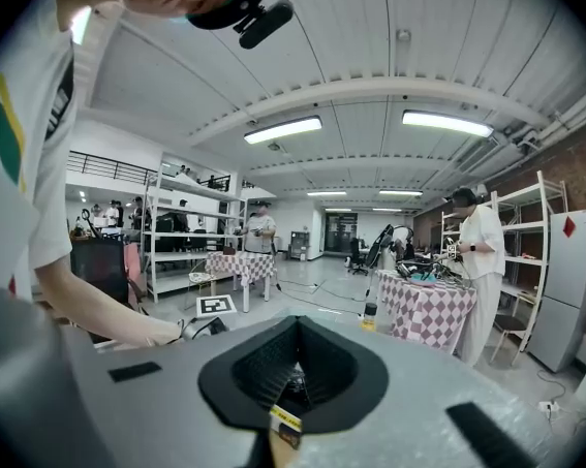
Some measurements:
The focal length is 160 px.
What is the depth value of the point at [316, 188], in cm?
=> 534.7 centimeters
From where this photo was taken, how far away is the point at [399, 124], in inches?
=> 73.5 inches
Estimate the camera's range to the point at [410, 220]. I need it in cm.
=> 528.8 centimeters
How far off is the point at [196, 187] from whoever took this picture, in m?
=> 2.549 meters
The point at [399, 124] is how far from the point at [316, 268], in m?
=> 4.425 meters
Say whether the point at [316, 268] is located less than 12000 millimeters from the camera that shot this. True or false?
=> True
